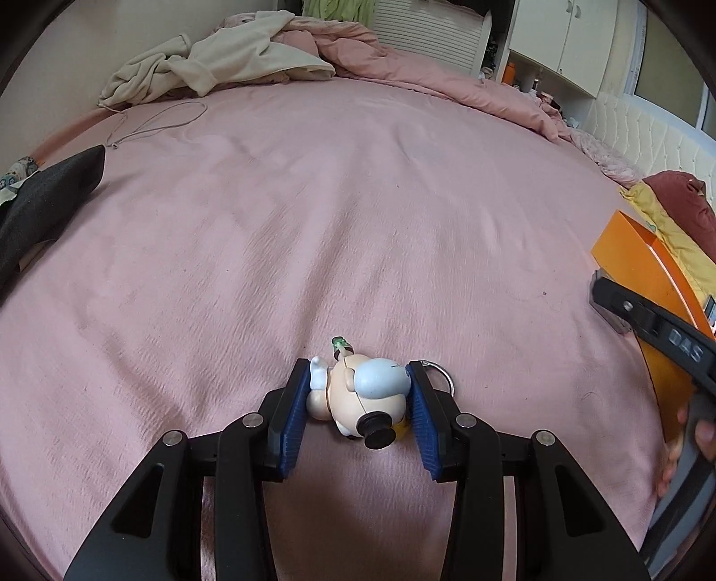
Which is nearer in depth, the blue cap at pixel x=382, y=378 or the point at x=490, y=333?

blue cap at pixel x=382, y=378

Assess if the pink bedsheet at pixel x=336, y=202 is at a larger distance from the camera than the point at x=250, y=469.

Yes.

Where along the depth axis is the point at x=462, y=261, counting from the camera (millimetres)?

172

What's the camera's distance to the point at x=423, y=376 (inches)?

3.9

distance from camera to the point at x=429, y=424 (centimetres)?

7.5

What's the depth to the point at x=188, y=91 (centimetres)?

46.9

